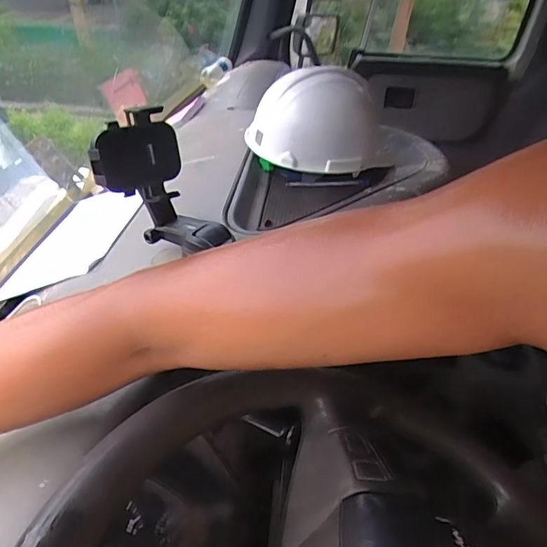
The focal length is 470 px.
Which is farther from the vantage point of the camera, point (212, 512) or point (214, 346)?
point (212, 512)

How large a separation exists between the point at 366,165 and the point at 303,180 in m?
0.119

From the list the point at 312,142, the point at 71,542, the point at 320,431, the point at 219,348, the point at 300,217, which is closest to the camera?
the point at 71,542

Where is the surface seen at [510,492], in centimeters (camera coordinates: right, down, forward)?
(18.9, 17.5, 37.7)

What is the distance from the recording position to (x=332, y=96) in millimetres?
800

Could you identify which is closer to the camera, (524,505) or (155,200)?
(524,505)

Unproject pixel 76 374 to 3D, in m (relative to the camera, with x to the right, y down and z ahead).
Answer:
(-0.119, 0.061, 0.287)

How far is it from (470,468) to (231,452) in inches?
8.80

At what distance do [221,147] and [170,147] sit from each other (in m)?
0.359

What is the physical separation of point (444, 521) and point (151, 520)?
0.860ft

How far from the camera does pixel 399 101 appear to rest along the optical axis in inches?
78.40

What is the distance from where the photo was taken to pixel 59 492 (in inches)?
8.97

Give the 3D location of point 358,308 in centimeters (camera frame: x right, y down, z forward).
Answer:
(4.1, 1.7, 22.8)

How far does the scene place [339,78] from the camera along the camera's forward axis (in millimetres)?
792

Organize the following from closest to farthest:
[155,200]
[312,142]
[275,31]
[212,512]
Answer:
[212,512]
[155,200]
[312,142]
[275,31]

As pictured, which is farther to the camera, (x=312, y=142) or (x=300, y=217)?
(x=312, y=142)

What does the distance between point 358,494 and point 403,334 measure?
15.7 centimetres

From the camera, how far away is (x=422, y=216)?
0.226 metres

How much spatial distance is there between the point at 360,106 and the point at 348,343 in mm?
736

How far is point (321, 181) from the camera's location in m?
0.795

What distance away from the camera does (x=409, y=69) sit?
6.841 feet

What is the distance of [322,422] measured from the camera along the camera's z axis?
0.356 meters

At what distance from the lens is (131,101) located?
142.5cm
